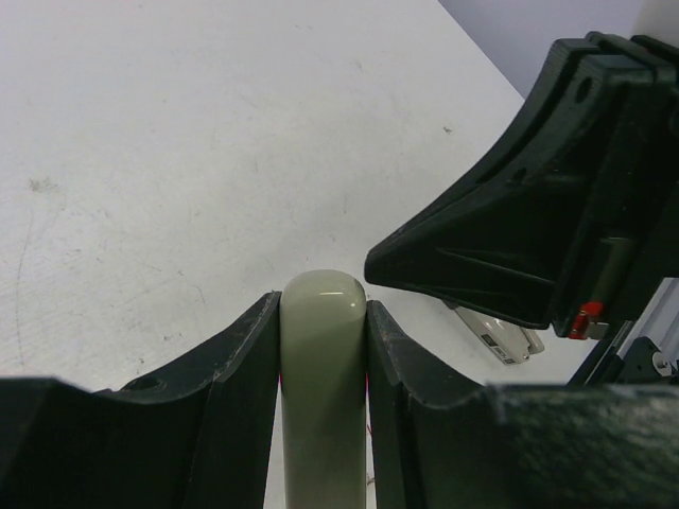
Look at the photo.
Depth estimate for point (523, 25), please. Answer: 61.4 centimetres
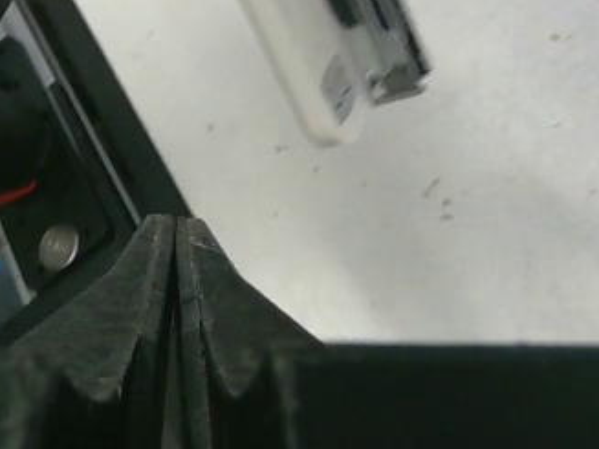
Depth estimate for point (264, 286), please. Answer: 39.9 centimetres
